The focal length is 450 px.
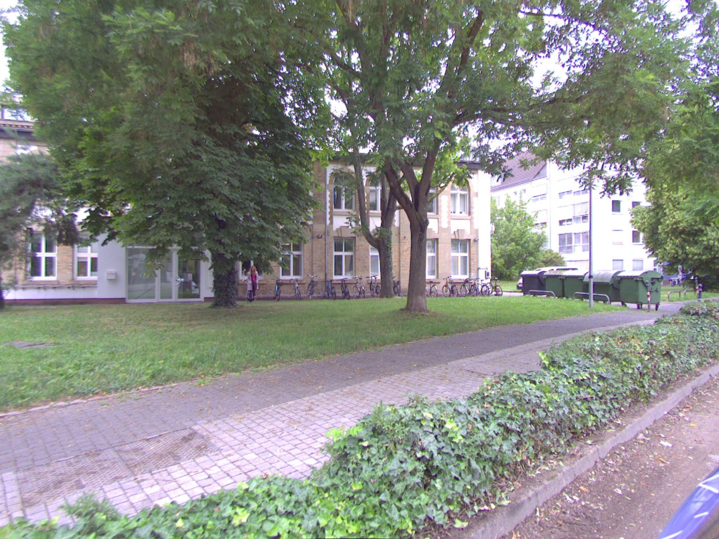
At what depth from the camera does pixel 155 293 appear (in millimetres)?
20266

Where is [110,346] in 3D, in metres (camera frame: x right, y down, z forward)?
(-4.04, 1.21, 7.20)

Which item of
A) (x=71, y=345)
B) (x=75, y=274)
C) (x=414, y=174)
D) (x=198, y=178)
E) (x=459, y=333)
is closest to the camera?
(x=71, y=345)

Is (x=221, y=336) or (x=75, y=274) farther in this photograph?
(x=75, y=274)

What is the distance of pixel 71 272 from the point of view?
21196 mm

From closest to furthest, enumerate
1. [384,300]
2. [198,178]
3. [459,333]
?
[459,333] < [198,178] < [384,300]

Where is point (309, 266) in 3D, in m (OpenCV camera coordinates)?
(-2.69, -0.14, 24.03)

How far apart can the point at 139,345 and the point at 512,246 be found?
121 feet

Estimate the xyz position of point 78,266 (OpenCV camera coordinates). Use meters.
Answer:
(-13.78, -0.14, 21.74)

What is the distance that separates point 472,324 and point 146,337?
6935mm

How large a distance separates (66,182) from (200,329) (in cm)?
896

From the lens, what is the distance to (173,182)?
31.9 ft

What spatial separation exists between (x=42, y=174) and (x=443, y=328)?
1363 centimetres

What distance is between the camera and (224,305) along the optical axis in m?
15.7

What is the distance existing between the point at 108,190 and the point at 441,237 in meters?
18.2

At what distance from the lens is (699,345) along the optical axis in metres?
6.26

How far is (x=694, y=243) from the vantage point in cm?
3065

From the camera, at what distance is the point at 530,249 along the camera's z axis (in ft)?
134

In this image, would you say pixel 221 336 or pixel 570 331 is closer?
pixel 221 336

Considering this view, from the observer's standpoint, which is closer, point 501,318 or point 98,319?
point 501,318

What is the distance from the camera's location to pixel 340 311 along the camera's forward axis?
13.3 meters

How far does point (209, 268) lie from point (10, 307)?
35.9ft

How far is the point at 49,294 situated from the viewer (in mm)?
19264
